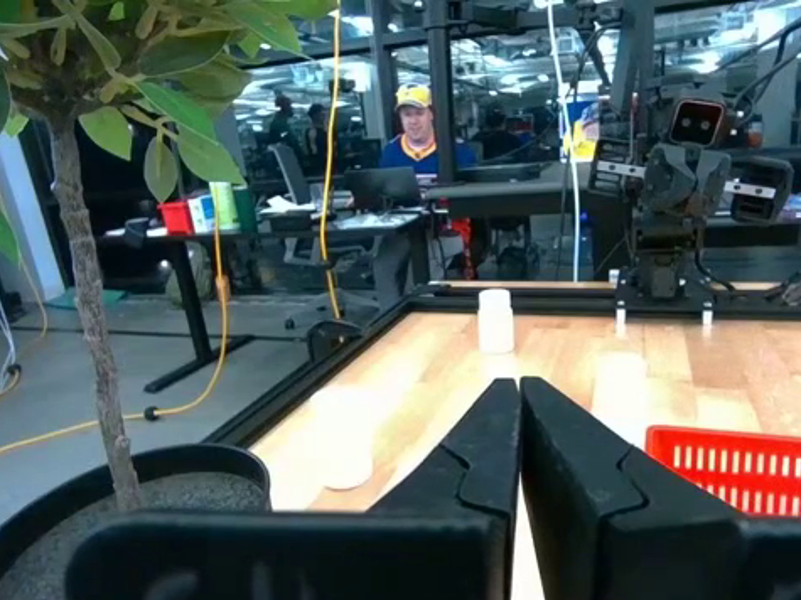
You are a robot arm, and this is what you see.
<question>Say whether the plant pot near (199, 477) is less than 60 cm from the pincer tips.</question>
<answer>Yes.</answer>
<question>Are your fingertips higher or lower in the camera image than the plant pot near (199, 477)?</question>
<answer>The fingertips are higher in the camera image.</answer>
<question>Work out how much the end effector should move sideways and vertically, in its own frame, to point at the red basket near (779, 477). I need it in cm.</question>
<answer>Move 19 cm to the right and 16 cm down.</answer>
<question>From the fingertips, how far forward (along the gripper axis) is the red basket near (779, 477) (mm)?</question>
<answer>182 mm in the pointing direction.</answer>
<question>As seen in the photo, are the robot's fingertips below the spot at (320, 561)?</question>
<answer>No.</answer>
